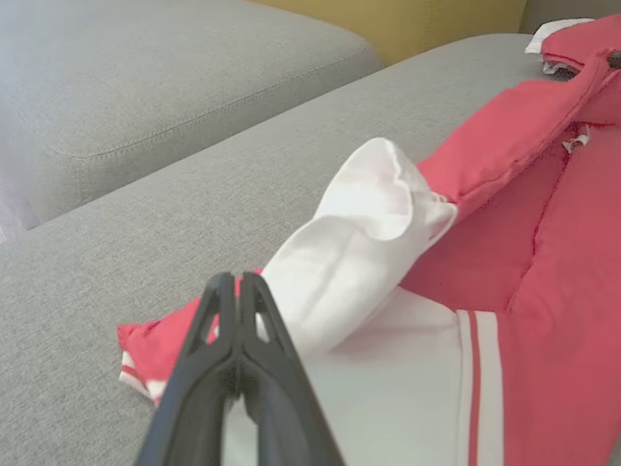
Prompt: ok so pixel (173,54) and pixel (86,393), which one is further away from the camera in this shot
Response: pixel (173,54)

Prompt: depth check: pixel (178,414) beyond pixel (546,240)?
Response: no

Prompt: Let me check the distance from pixel (173,54) to pixel (121,200). In cm, please.
Response: about 36.0 cm

Prompt: Determine whether pixel (121,200) is positioned farther from the camera than pixel (153,169).
Response: no

Prompt: Find the depth of pixel (90,87). In cm, please.
Response: about 55.6 cm

